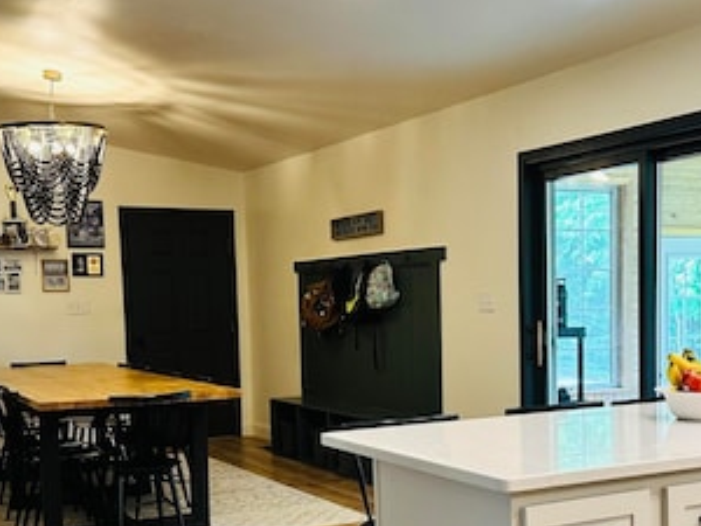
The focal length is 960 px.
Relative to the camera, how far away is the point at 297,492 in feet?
20.9

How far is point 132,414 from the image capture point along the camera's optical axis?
5.08m

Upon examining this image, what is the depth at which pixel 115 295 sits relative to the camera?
871cm

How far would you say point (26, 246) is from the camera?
8.27 meters

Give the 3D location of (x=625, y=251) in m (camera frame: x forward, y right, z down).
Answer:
(5.04, 1.45, -0.06)

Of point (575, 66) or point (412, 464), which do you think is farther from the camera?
point (575, 66)

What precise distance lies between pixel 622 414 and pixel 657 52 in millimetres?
2422

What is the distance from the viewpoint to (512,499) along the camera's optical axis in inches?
74.7

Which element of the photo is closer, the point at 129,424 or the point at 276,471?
the point at 129,424

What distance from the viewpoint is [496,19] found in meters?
4.67

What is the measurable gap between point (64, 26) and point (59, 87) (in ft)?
5.01

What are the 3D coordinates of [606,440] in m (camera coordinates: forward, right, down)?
(2.33, 0.64, 0.44)

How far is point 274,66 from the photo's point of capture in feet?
19.2

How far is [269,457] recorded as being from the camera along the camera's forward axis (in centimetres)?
800

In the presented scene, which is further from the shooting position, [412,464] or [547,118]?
[547,118]

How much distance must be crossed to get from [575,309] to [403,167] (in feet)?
6.48

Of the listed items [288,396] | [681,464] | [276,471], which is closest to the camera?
[681,464]

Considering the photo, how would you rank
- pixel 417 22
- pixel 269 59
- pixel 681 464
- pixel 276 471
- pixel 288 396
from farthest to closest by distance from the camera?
1. pixel 288 396
2. pixel 276 471
3. pixel 269 59
4. pixel 417 22
5. pixel 681 464

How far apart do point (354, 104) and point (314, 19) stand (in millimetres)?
1546

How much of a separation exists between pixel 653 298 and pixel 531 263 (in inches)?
36.4

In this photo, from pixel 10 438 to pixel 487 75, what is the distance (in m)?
3.56

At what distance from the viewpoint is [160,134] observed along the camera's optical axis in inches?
323

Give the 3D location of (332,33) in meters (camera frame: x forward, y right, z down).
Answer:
(5.12, -0.08, -1.16)
